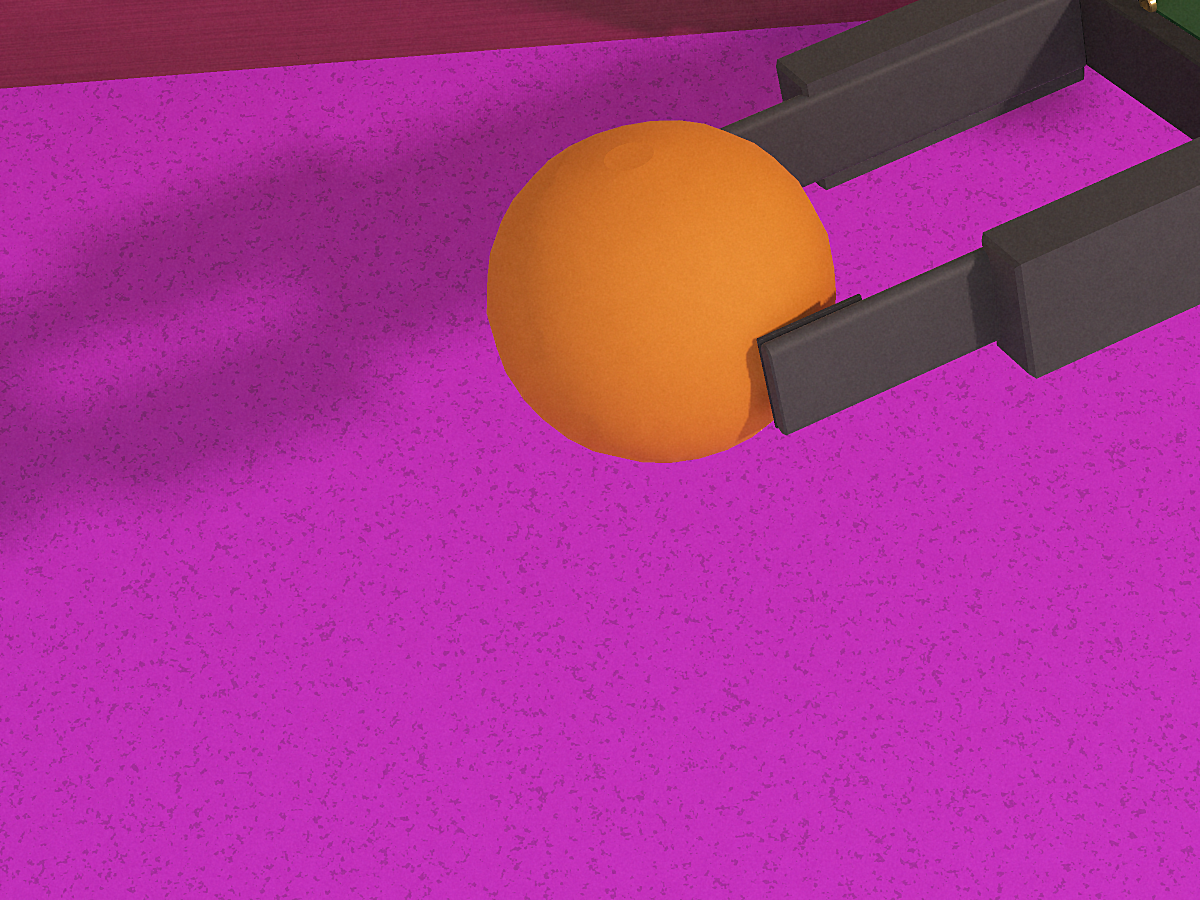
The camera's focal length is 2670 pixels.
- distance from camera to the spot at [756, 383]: 20.4 in.
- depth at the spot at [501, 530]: 31.4 in.
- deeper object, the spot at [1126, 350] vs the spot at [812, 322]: The spot at [1126, 350].
